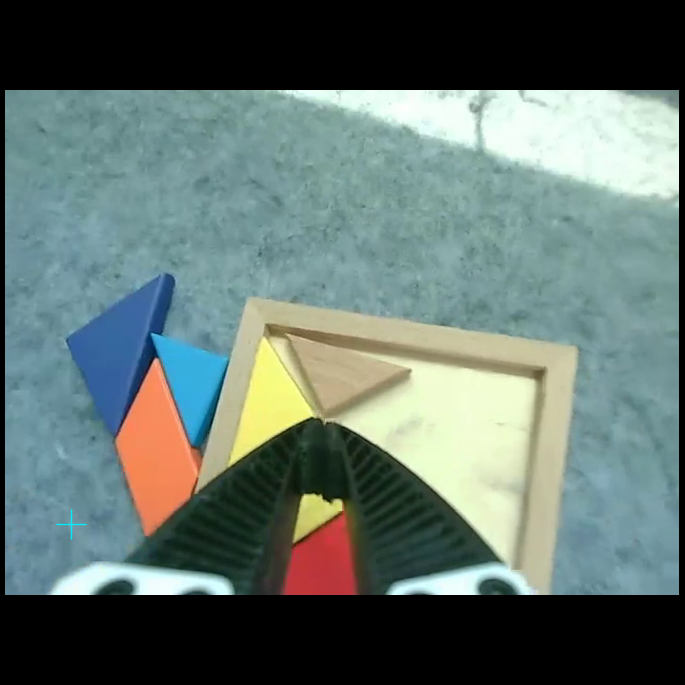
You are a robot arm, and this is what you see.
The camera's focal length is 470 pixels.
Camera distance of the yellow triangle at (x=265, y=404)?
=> Somewhere near 171 millimeters.
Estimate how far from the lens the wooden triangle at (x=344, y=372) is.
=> 171 millimeters or so.
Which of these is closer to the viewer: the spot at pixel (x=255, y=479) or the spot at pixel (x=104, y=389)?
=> The spot at pixel (x=255, y=479), I think.
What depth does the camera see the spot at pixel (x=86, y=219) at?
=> That's 211 millimeters.
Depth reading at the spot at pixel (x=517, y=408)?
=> Approximately 167 millimeters.
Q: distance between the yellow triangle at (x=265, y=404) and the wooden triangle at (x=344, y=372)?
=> Somewhere around 31 millimeters.
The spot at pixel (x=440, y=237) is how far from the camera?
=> Maybe 190 millimeters.
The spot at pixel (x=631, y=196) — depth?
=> Approximately 185 millimeters.
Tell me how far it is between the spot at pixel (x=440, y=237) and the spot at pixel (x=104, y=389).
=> It's about 143 millimeters.
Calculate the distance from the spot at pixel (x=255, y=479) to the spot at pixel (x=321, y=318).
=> About 86 millimeters, straight-line.
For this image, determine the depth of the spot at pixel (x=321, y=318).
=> The spot at pixel (x=321, y=318) sits about 177 millimeters away.
